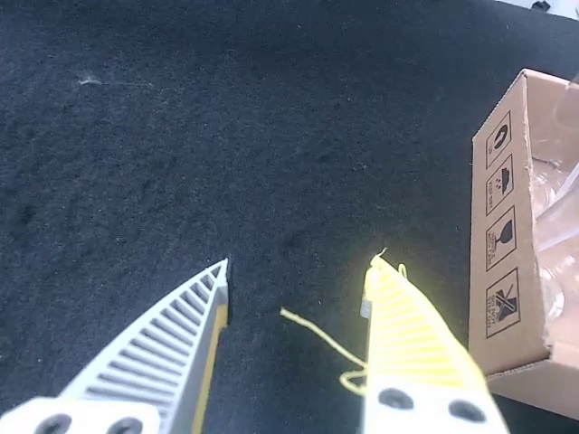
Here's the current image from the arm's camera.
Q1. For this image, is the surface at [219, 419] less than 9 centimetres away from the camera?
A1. Nope

